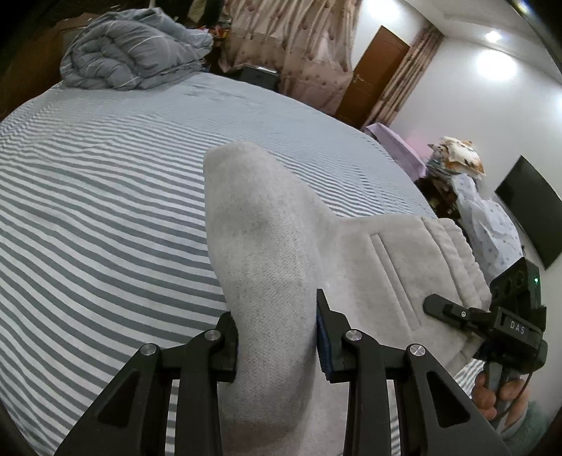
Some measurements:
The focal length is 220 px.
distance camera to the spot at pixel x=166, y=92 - 0.531 m.
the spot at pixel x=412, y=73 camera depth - 2.241 m.
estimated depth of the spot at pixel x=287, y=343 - 0.079 m.
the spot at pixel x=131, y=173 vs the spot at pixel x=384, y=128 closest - The spot at pixel x=131, y=173.
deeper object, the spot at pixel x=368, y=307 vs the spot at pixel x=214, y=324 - The spot at pixel x=214, y=324.
